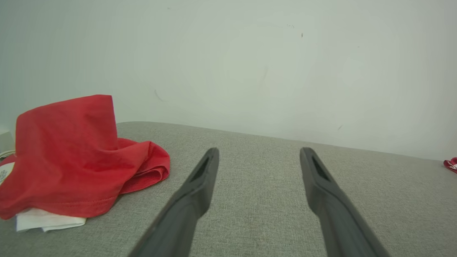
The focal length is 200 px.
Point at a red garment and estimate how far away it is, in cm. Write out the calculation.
Pixel: (79, 166)
Endpoints: (78, 98), (81, 217)
Span in the image = √((81 - 78)² + (217 - 98)²) = 119 px
Actual span ≈ 12.5 cm
Depth = focal length · actual span / span in the image = 200 · 12.5 / 119 = 21.0 cm
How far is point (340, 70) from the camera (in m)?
0.54
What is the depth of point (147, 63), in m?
0.54
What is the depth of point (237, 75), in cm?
55.1
